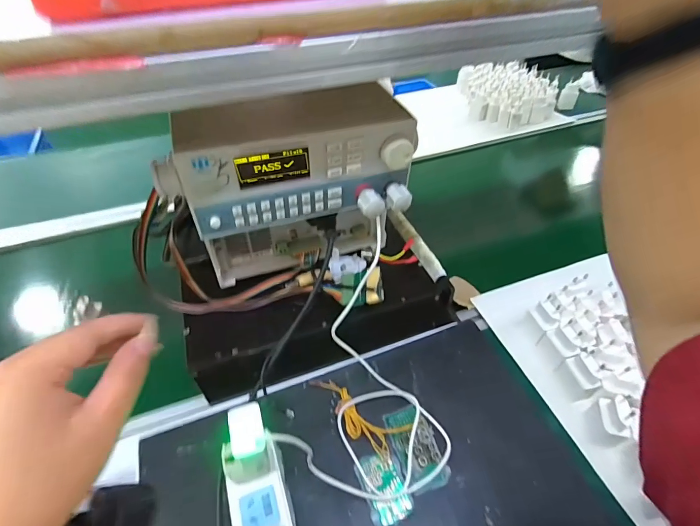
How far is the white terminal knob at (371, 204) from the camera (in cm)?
35.7
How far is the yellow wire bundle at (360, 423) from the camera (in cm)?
43.2
